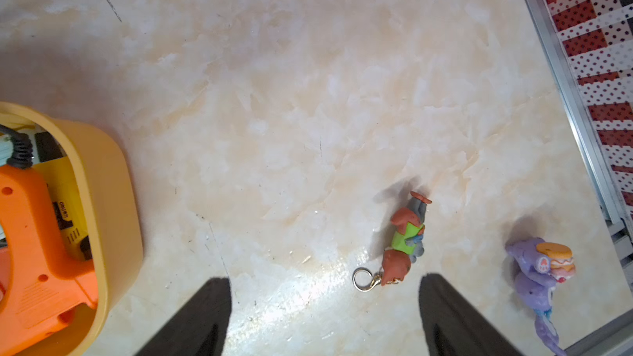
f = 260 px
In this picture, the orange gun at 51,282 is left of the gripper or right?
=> left
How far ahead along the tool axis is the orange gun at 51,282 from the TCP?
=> 5.7 cm
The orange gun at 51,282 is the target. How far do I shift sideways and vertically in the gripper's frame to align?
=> left: 18.3 cm, then down: 6.7 cm
